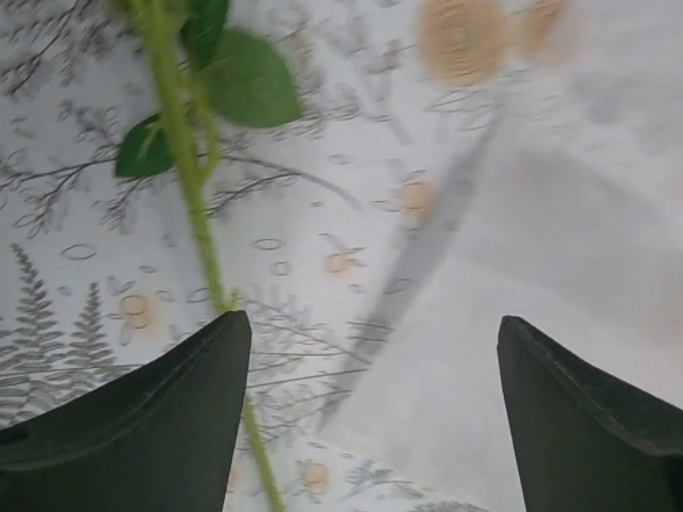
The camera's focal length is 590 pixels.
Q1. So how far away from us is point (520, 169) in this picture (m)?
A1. It's about 0.247 meters away.

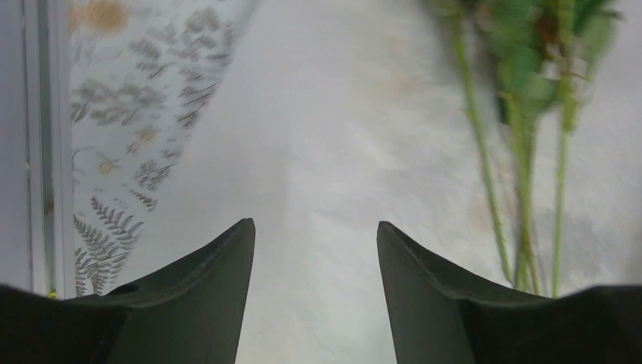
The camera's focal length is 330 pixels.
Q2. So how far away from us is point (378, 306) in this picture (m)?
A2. It's about 0.315 meters away.

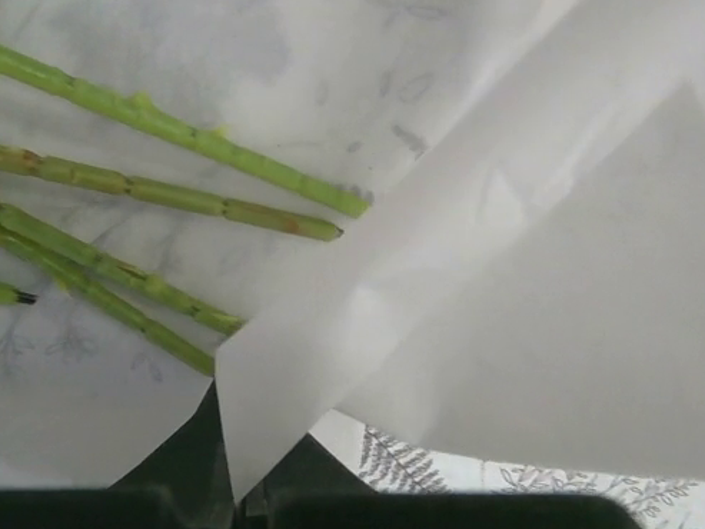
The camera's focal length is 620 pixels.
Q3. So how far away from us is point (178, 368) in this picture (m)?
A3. It's about 0.148 meters away.

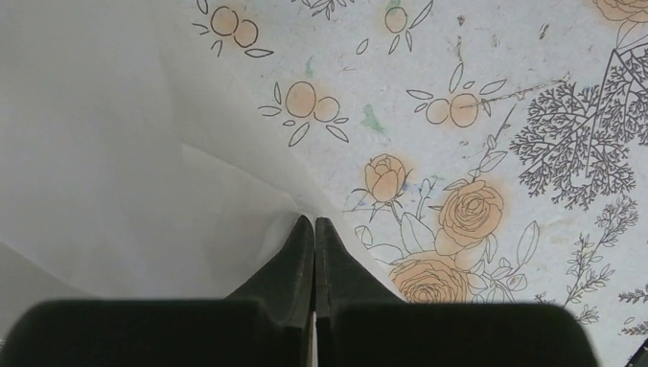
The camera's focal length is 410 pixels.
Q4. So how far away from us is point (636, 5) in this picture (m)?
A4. It's about 0.146 meters away.

